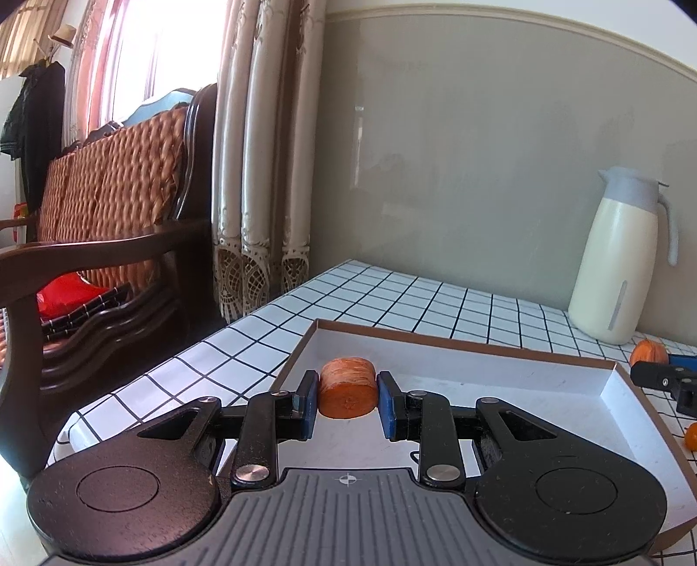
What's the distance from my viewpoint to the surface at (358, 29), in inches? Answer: The surface at (358, 29) sits 20 inches from the camera.
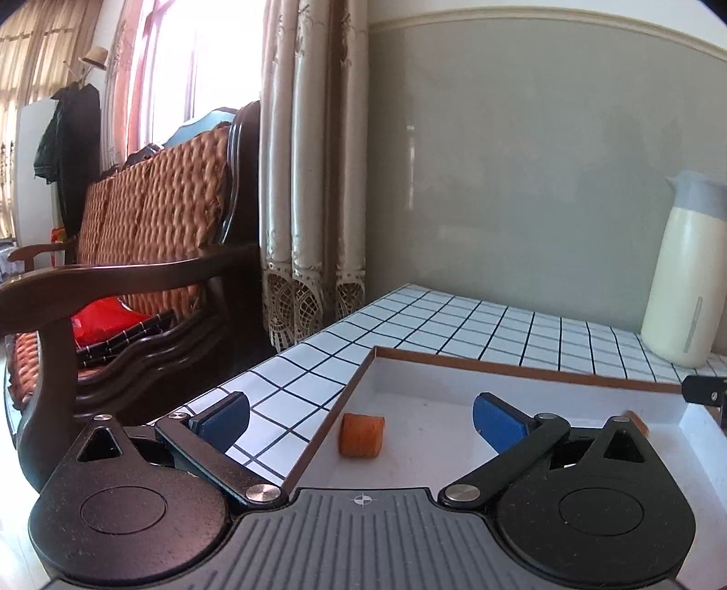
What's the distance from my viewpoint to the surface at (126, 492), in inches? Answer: The surface at (126, 492) sits 2 inches from the camera.
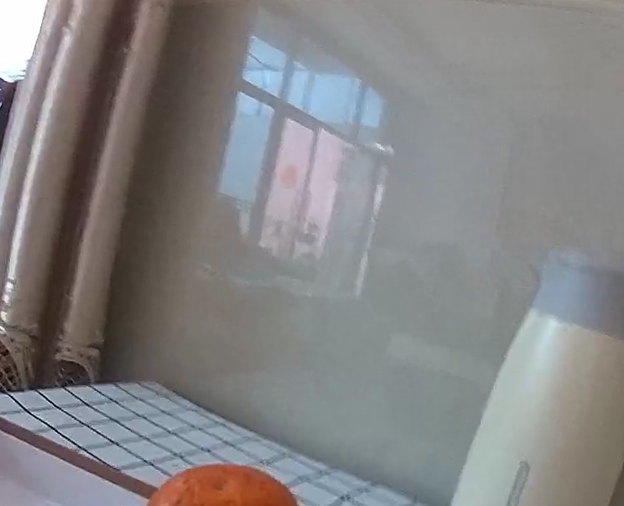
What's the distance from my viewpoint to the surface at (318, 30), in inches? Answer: The surface at (318, 30) sits 30 inches from the camera.
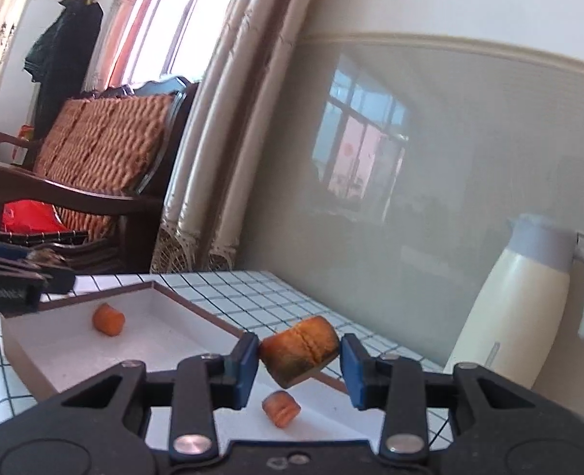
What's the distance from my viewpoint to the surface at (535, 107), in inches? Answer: The surface at (535, 107) sits 19 inches from the camera.
